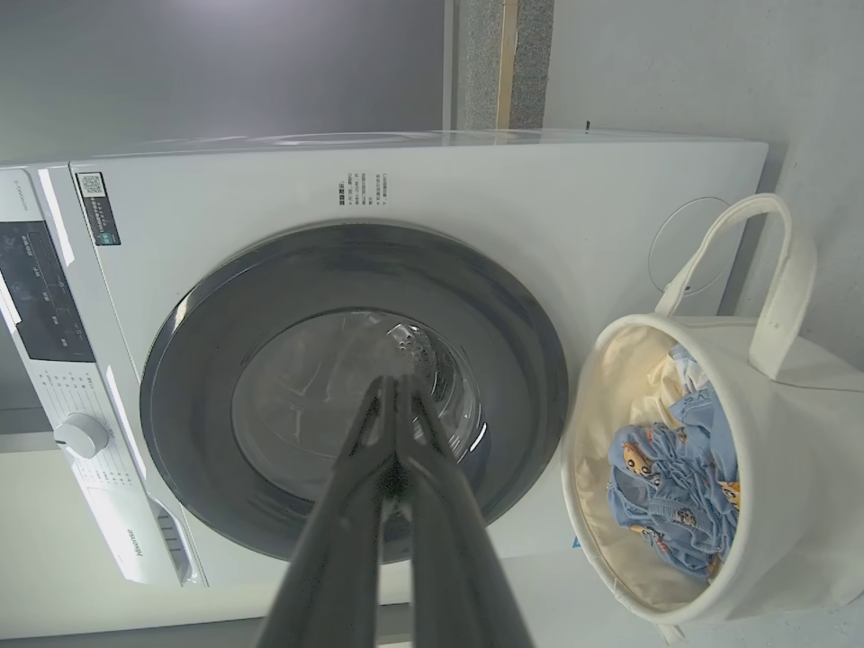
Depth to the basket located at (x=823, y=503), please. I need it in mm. About 316 millimeters.
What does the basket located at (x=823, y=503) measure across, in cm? About 31.3 centimeters.
